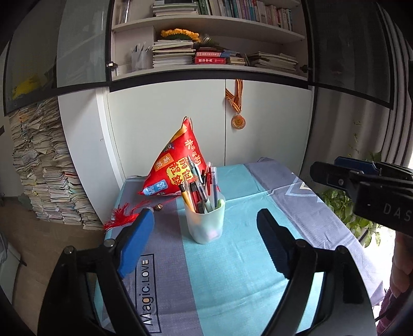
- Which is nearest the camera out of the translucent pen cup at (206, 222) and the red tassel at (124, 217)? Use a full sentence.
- Depth-wise, of the translucent pen cup at (206, 222) and the red tassel at (124, 217), the nearer is the translucent pen cup.
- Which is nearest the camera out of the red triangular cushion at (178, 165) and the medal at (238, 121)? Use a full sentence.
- Depth-wise, of the red triangular cushion at (178, 165) and the medal at (238, 121), the nearer is the red triangular cushion.
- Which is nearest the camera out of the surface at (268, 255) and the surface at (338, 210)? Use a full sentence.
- Depth-wise, of the surface at (268, 255) and the surface at (338, 210), the nearer is the surface at (268, 255).
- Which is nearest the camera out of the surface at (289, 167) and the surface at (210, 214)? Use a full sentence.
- Depth-wise, of the surface at (289, 167) and the surface at (210, 214), the nearer is the surface at (210, 214).
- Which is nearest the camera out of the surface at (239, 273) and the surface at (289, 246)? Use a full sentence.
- Depth-wise, of the surface at (239, 273) and the surface at (289, 246), the nearer is the surface at (289, 246).
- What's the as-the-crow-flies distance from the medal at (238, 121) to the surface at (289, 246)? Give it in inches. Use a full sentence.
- In the real scene, the medal at (238, 121) and the surface at (289, 246) are separated by 26.6 in, point to point.
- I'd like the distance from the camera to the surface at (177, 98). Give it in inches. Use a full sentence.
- The picture puts the surface at (177, 98) at a depth of 23.9 in.
